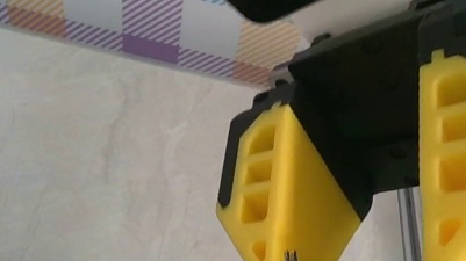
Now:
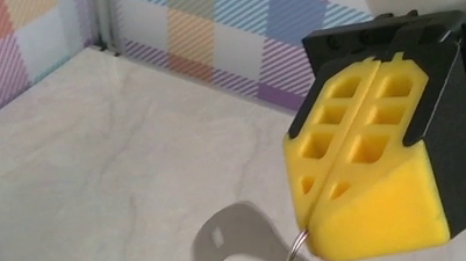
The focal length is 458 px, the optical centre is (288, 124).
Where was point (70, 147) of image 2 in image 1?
out of view
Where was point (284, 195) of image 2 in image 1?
[160, 153]
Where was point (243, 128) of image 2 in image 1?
[107, 84]
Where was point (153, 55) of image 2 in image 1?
out of view
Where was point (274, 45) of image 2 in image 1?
out of view
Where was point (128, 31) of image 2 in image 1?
out of view
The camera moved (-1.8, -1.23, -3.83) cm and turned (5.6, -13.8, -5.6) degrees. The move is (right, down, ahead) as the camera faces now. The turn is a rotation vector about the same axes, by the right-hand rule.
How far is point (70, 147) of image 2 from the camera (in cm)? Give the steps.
In image 1: out of view, so can't triangulate
Depth by eye ≈ 59.3 cm
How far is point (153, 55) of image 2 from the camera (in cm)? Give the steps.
In image 1: out of view, so can't triangulate
Depth by eye ≈ 82.7 cm
